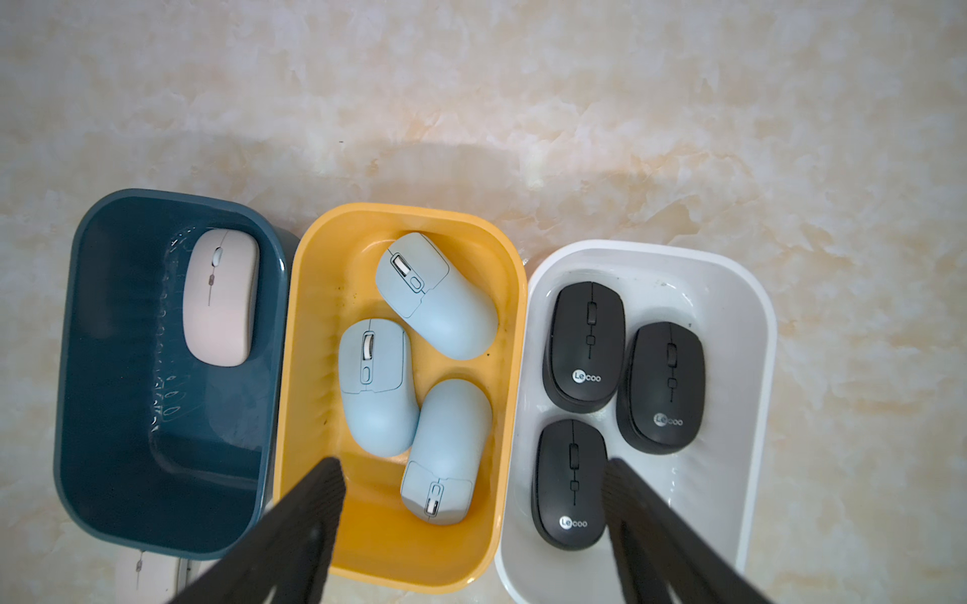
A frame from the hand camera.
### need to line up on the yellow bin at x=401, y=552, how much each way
Adjust 56 mm to the left and 189 mm down.

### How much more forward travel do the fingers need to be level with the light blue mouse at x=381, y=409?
Still 130 mm.

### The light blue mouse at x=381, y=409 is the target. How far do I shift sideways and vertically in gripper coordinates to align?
The sideways and vertical offset from the gripper's axis to the light blue mouse at x=381, y=409 is 73 mm to the left and 101 mm down.

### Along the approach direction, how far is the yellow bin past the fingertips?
83 mm more.

